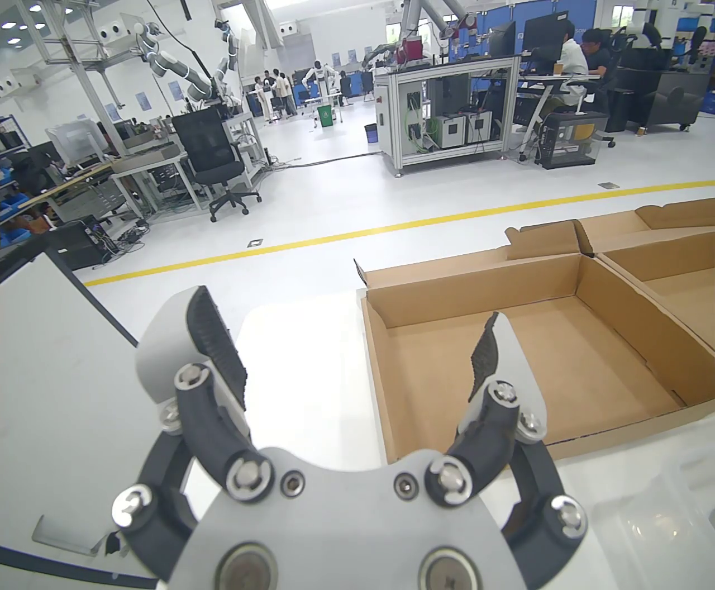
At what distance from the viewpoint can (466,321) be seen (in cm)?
38.6

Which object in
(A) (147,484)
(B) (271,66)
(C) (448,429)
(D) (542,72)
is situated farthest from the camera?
(B) (271,66)

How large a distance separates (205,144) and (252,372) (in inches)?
127.20

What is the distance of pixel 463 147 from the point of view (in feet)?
9.207

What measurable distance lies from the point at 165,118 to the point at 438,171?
3531 millimetres

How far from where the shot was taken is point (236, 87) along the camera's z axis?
3.699 metres

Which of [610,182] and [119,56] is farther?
[119,56]

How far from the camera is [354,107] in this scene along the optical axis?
19.178 ft

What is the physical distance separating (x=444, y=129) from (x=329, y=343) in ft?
10.191

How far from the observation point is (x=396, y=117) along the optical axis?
258.8cm

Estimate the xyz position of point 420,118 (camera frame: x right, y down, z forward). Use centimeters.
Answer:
(74.2, -186.9, 270.0)

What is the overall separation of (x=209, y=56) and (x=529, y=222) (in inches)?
179.19

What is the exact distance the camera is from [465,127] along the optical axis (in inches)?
106.83

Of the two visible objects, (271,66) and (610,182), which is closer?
(610,182)

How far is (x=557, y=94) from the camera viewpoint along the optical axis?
254.6cm

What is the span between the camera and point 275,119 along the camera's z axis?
5851mm

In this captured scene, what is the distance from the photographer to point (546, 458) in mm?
71

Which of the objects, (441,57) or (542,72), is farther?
(441,57)

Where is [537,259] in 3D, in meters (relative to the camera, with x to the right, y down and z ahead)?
(0.267, -0.056, 0.370)

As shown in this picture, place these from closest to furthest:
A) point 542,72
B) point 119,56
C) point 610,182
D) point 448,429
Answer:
point 448,429, point 610,182, point 542,72, point 119,56

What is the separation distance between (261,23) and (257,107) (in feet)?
4.666

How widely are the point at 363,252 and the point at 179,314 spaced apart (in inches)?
72.45

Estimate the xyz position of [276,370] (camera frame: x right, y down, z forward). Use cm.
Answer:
(-10.6, 10.6, 39.2)
